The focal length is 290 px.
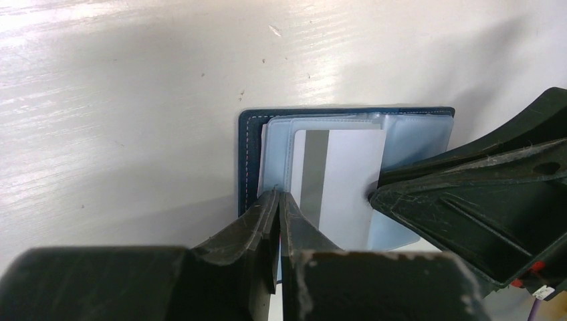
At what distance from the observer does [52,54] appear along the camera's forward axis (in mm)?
95

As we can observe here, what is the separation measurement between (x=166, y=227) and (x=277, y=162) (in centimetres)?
6.0

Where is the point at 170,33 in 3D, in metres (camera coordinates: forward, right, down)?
(0.109, -0.044, -0.049)

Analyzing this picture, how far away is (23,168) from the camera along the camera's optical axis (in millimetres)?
101

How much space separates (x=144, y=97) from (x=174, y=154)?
26 millimetres

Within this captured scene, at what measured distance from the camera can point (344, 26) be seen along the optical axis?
0.473ft

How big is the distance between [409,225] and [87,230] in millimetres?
157

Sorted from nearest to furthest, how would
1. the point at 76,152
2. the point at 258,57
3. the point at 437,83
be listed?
1. the point at 76,152
2. the point at 258,57
3. the point at 437,83

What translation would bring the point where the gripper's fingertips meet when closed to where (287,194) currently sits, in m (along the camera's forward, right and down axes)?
(-0.013, 0.005, -0.002)

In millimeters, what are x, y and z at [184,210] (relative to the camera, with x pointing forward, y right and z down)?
(135, -48, 22)

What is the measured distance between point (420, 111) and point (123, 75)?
0.561 feet

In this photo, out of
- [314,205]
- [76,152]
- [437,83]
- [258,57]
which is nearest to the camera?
[76,152]

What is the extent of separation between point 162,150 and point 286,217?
61 millimetres

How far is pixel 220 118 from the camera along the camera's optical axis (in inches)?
5.09

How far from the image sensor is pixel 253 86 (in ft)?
0.433

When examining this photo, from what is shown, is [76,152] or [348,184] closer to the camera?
[76,152]

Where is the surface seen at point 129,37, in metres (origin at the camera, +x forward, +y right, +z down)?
(0.103, -0.057, -0.045)

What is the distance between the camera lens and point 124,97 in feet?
0.357

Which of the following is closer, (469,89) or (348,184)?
(348,184)

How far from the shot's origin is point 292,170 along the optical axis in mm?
149

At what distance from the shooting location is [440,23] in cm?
17.6

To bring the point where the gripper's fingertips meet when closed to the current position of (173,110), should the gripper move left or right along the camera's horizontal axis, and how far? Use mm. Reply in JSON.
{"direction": "left", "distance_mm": 42}

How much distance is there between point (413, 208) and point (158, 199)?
0.429 ft

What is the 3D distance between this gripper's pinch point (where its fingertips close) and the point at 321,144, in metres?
0.035

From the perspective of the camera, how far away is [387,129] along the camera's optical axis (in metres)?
0.173

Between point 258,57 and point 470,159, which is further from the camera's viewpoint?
point 470,159

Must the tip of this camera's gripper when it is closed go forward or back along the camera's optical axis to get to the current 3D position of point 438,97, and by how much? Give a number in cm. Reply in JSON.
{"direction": "forward", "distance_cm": 4.8}
